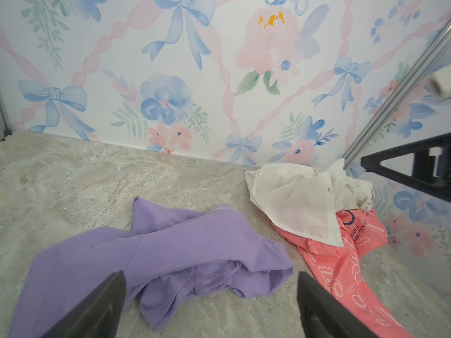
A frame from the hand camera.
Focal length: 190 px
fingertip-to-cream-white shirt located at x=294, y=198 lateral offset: right: 8.4 in
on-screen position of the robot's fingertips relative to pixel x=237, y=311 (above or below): above
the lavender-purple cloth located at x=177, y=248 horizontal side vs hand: left
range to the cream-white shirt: 18.3 in
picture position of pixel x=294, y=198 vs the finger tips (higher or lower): higher
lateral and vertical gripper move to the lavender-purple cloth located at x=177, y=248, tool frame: left: 1.8 in, down: 5.3 in
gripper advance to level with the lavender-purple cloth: 5.7 in
